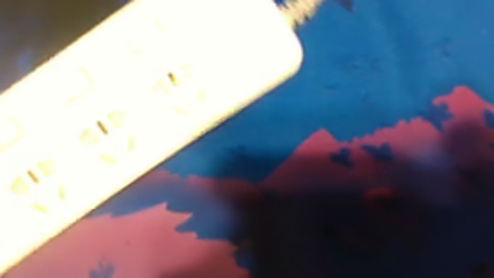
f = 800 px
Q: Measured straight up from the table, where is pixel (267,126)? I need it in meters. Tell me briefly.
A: Its height is 0.000 m.
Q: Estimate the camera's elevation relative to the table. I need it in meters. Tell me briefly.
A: The camera is at 0.417 m.
